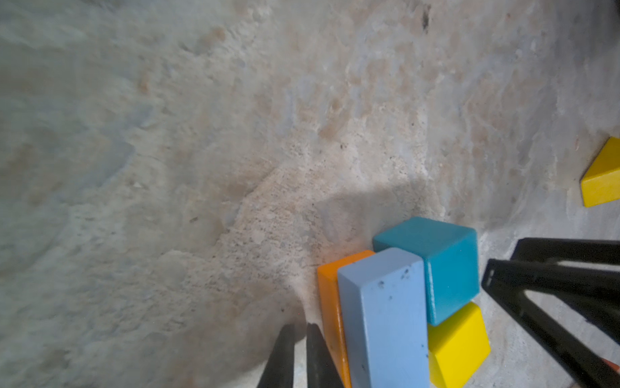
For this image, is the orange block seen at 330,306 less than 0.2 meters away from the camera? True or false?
True
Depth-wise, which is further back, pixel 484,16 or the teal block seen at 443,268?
Pixel 484,16
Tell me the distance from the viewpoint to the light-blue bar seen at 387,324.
0.077 meters
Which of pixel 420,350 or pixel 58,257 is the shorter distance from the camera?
Pixel 58,257
